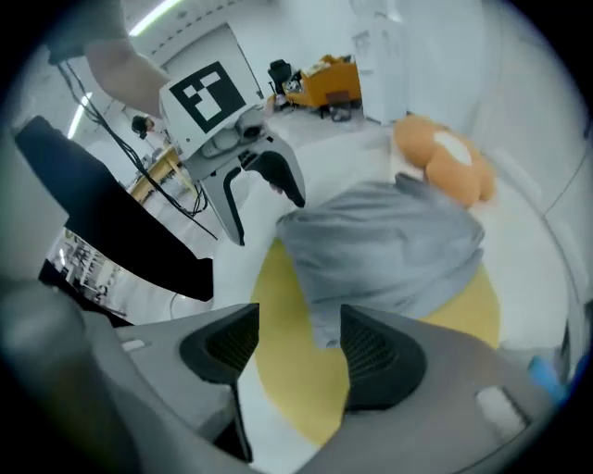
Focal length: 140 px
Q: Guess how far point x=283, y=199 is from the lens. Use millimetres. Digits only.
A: 297
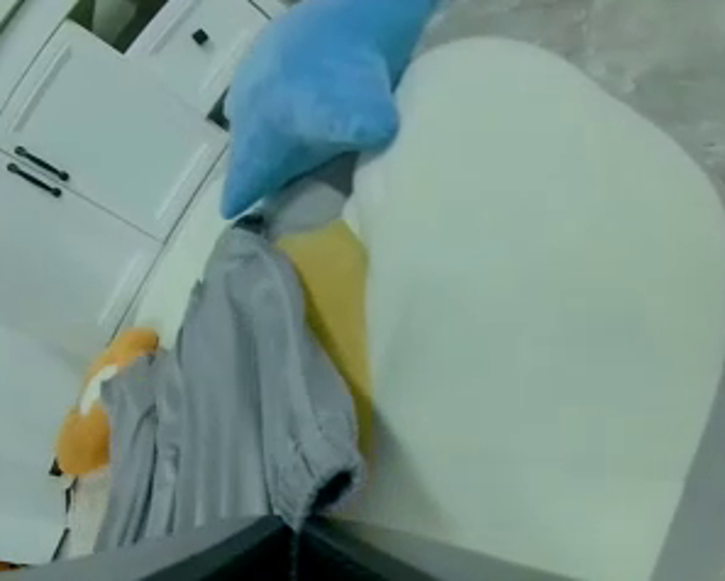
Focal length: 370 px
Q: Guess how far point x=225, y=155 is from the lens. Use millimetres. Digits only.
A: 824
